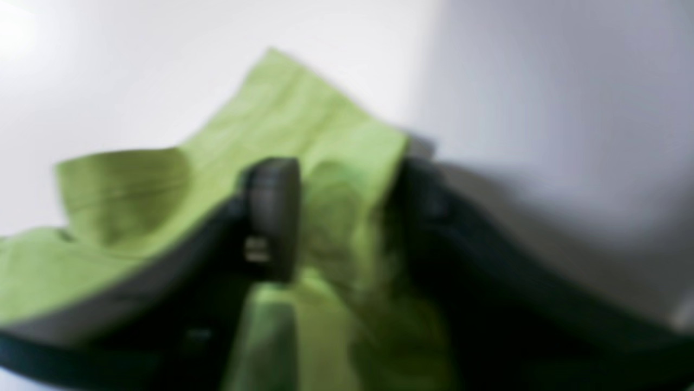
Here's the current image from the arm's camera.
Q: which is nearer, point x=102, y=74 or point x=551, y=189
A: Point x=551, y=189
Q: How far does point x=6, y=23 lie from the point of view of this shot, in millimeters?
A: 164 millimetres
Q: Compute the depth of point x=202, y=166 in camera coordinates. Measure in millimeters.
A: 124 millimetres
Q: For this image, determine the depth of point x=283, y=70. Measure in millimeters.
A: 135 millimetres
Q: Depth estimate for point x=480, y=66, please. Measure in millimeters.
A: 126 millimetres
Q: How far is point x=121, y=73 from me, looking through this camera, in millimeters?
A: 150 millimetres
